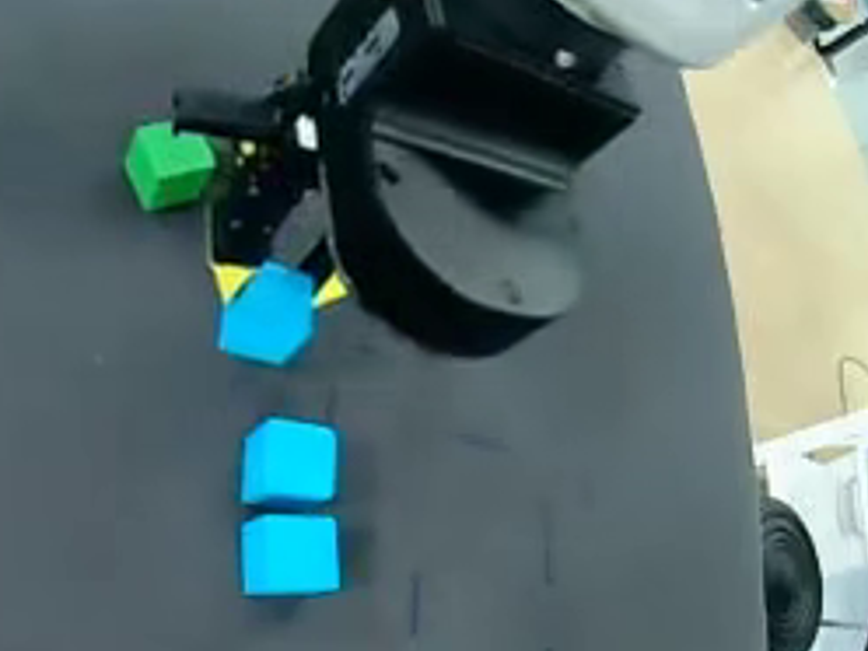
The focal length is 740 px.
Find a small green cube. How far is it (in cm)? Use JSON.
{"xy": [166, 166], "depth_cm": 30.2}
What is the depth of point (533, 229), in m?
0.186
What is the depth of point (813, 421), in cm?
207.1
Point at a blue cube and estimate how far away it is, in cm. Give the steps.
Pixel: (292, 554)
Endpoints: (243, 556), (337, 556)
Apparent span = 337 - 243 = 94 px
True span ~ 3.8 cm
Distance = focal length * true span / apparent span = 740 * 3.8 / 94 = 29.9 cm
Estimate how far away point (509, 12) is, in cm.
14.9
